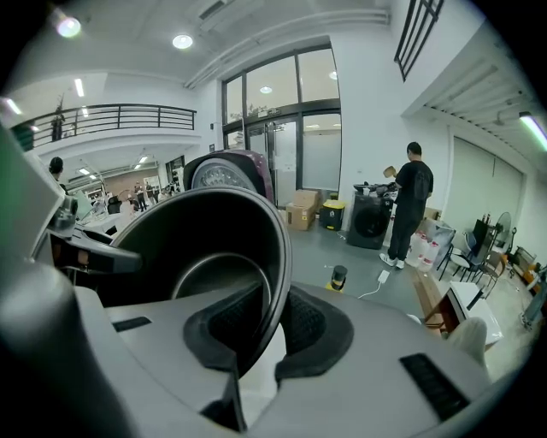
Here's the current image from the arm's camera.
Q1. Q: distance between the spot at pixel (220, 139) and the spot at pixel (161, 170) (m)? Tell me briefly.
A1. Best guess: 3.22 m.

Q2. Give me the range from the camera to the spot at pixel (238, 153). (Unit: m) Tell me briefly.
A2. Maybe 0.21 m.

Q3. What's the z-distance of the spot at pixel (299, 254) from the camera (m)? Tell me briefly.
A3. The camera is 1.86 m from the spot at pixel (299, 254).

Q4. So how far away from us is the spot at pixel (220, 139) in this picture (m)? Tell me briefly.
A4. Approximately 3.58 m.

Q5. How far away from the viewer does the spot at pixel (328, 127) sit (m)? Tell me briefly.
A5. That's 2.35 m.

